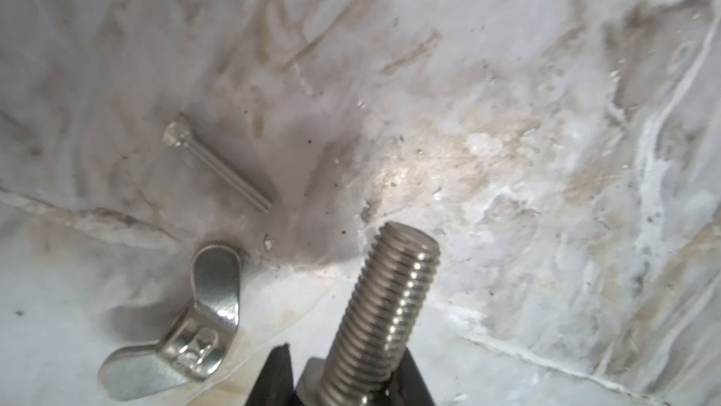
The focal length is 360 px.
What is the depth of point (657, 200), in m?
0.129
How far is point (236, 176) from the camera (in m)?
0.107
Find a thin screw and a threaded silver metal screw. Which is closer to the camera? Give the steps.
Thin screw: pixel (179, 134), depth ~ 10.1 cm
Threaded silver metal screw: pixel (363, 336), depth ~ 7.3 cm
Depths: 7.3 < 10.1
Closer: threaded silver metal screw
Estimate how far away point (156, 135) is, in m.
0.100
